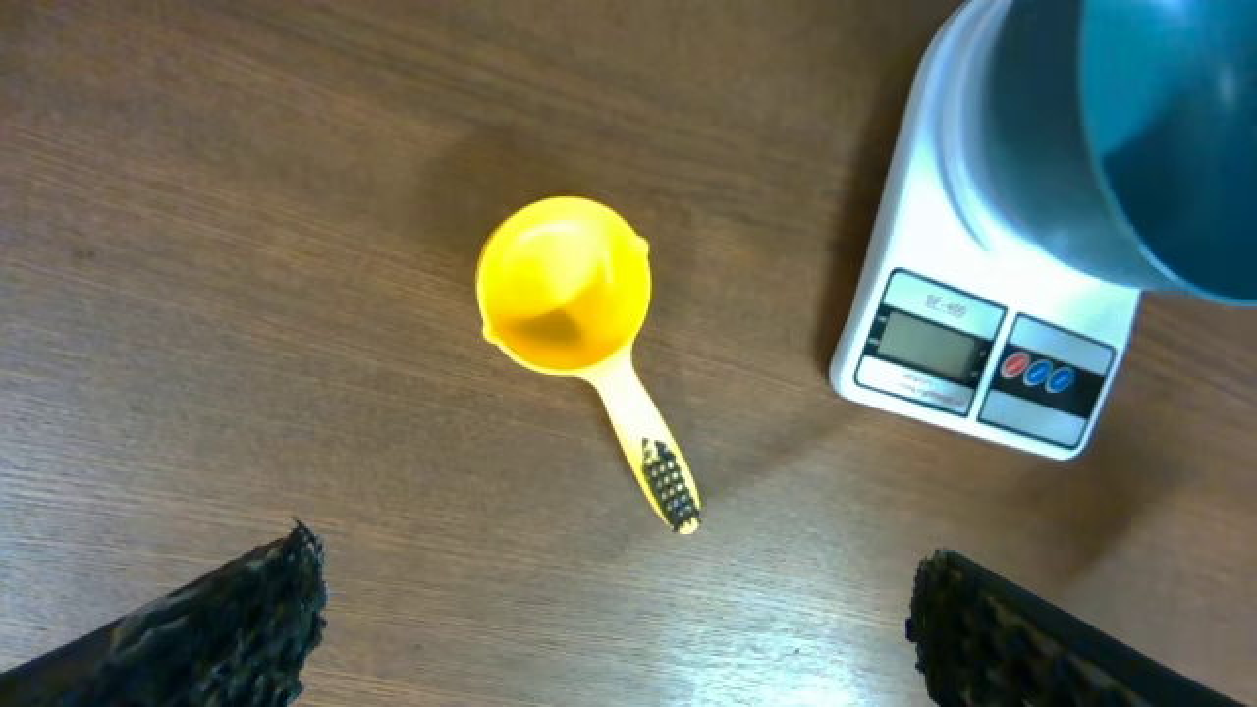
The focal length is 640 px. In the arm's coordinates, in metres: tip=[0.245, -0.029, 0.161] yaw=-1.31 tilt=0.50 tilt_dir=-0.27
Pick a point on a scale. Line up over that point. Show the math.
Scale: at (984, 342)
Spot straight below the gripper: (513, 423)
Gap right in the image ≈ 0.218 m
Gap up in the image ≈ 0.035 m
Image right, in the arm's axes = (cos(yaw), sin(yaw)) = (cos(-1.31), sin(-1.31)) = (0.258, -0.966)
Image up, in the arm's axes = (-sin(yaw), cos(yaw)) = (0.966, 0.258)
Move = gap right × image right + gap up × image up = 0.218 × (0.258, -0.966) + 0.035 × (0.966, 0.258) = (0.090, -0.202) m
Goal = tip + move = (0.245, -0.029) + (0.090, -0.202) = (0.335, -0.231) m
Distance to move = √(0.090² + (-0.202)²) = 0.221 m
Lined up already (within 0.02 m)? 0.221 ≥ 0.02, so no
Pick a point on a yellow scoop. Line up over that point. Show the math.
Yellow scoop: at (564, 268)
Spot straight below the gripper: (513, 423)
Gap right in the image ≈ 0.018 m
Gap up in the image ≈ 0.063 m
Image right, in the arm's axes = (cos(yaw), sin(yaw)) = (cos(-1.31), sin(-1.31)) = (0.258, -0.966)
Image up, in the arm's axes = (-sin(yaw), cos(yaw)) = (0.966, 0.258)
Move = gap right × image right + gap up × image up = 0.018 × (0.258, -0.966) + 0.063 × (0.966, 0.258) = (0.066, -0.001) m
Goal = tip + move = (0.245, -0.029) + (0.066, -0.001) = (0.311, -0.030) m
Distance to move = √(0.066² + (-0.001)²) = 0.066 m
Lined up already (within 0.02 m)? 0.066 ≥ 0.02, so no
